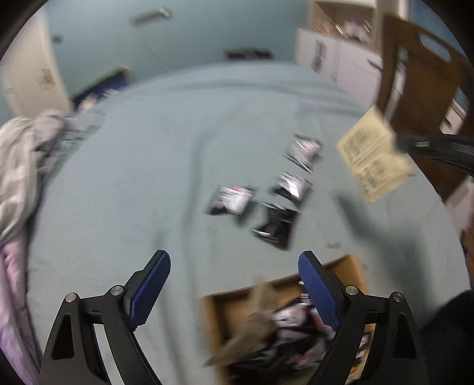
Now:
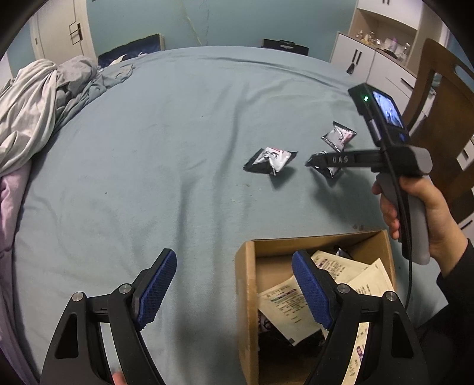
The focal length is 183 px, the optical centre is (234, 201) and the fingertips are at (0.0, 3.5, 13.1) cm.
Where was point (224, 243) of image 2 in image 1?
[196, 288]
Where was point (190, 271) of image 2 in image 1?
[172, 314]
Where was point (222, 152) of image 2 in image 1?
[187, 198]
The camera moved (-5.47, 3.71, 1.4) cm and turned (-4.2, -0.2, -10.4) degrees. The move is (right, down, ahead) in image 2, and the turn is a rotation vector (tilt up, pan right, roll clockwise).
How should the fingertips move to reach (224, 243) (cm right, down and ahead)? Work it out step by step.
Same point in image 1: (196, 288)
Lens distortion: too large to triangulate
Depth by eye ≈ 21.5 cm
Right of the camera = (x - centre x) · depth / focal length = (224 - 234) · 21.5 / 183 = -1.2 cm
Down from the camera = (y - centre y) · depth / focal length = (243 - 201) · 21.5 / 183 = 4.9 cm
From the fingertips = (right, down, depth) - fingertips = (-1.2, 4.9, 21.5) - (0.0, 3.5, 13.1) = (-1.2, 1.4, 8.4) cm
Between the fingers? no
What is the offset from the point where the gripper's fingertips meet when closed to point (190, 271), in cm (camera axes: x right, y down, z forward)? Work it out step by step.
Same point in image 1: (172, 314)
Lens distortion: too large to triangulate
Depth by eye ≈ 19.5 cm
Right of the camera ≈ -5.1 cm
Down from the camera ≈ 8.0 cm
From the fingertips = (right, down, depth) - fingertips = (-5.1, 8.0, 19.5) - (0.0, 3.5, 13.1) = (-5.1, 4.5, 6.4) cm
Between the fingers? no
